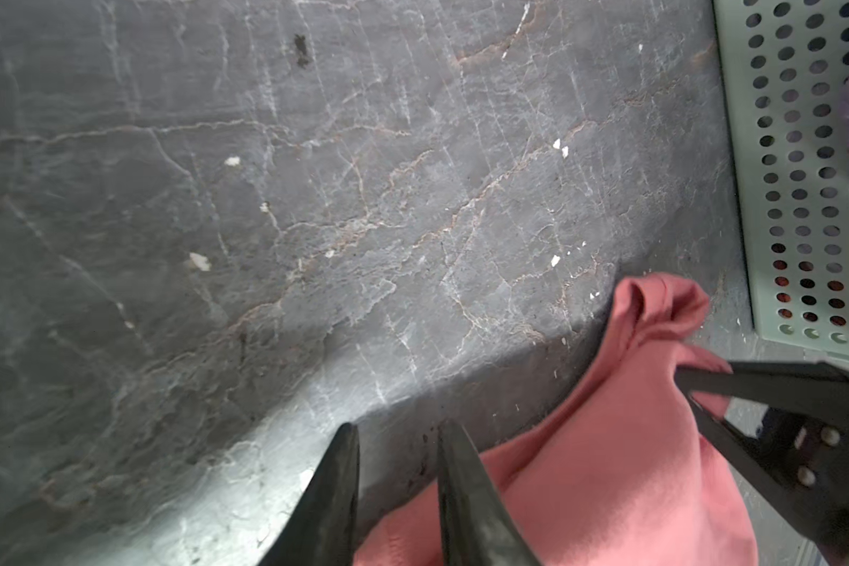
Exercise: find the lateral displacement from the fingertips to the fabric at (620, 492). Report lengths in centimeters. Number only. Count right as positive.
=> 8
